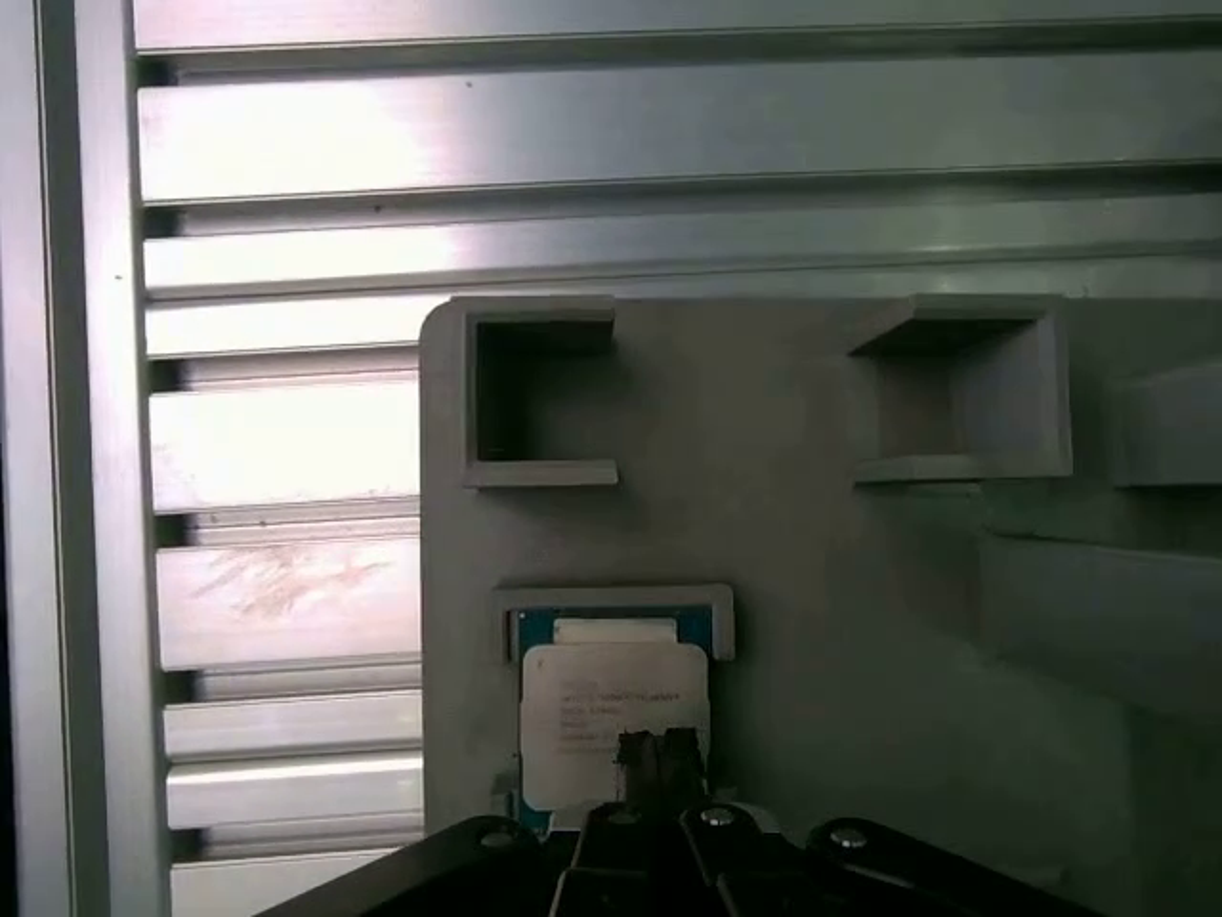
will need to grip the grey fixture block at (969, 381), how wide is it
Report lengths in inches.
1.9
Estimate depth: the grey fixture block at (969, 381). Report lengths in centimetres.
18.3
